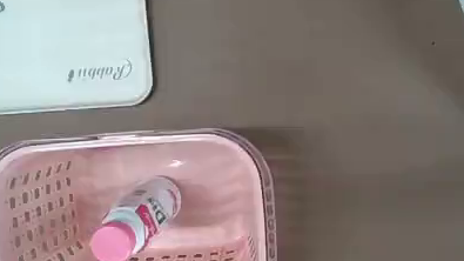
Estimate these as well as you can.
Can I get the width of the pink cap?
About 4.1 cm.

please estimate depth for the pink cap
About 43.3 cm.

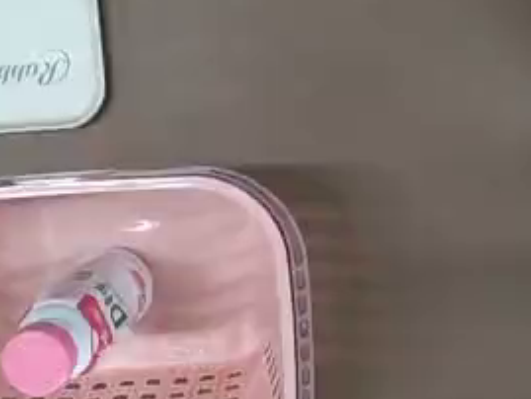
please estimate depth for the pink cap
About 43.2 cm.

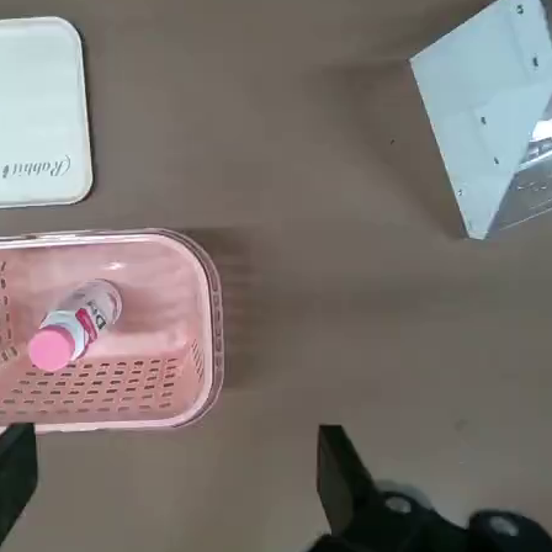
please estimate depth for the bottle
About 49.6 cm.

